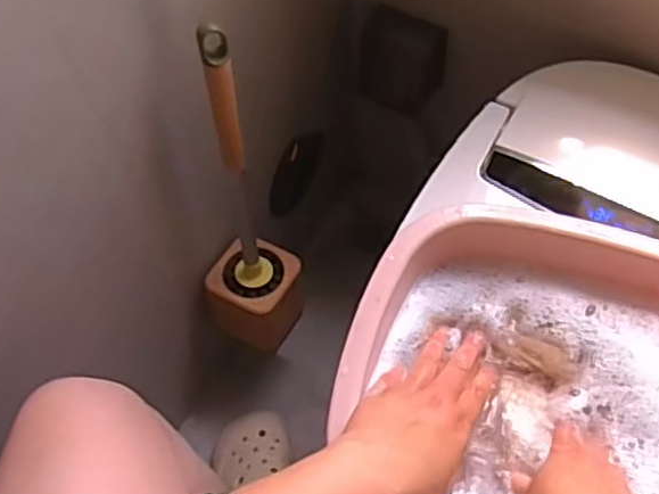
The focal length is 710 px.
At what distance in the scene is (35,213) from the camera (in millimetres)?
662

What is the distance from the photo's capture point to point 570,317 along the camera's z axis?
23.05 inches

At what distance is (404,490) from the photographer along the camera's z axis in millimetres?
456

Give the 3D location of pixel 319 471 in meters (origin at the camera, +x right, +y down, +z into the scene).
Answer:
(-0.005, 0.137, 0.437)

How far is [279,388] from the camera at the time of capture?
112.5 cm

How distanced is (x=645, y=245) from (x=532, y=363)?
0.14 meters

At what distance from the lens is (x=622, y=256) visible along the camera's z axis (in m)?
0.57

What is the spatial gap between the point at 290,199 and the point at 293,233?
5.4 centimetres

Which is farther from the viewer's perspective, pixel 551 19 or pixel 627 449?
pixel 551 19

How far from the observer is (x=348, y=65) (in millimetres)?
1027

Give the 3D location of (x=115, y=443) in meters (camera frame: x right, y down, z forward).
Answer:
(-0.162, 0.151, 0.575)

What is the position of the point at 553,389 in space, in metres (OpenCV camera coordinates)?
(0.187, 0.119, 0.574)

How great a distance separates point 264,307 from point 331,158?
0.949ft

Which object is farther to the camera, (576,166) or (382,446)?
(576,166)

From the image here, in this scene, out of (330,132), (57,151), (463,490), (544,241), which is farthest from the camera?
(330,132)

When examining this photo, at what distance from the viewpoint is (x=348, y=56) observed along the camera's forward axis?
1014 mm

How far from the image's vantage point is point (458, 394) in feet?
1.82

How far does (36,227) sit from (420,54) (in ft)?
1.73

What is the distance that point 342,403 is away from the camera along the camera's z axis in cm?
53.9

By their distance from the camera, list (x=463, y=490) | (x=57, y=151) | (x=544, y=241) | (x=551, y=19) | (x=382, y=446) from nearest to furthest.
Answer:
(x=382, y=446) < (x=463, y=490) < (x=544, y=241) < (x=57, y=151) < (x=551, y=19)

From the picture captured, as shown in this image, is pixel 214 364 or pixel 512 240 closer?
pixel 512 240

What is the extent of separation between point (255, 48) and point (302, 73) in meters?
0.10

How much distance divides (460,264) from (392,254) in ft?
0.26
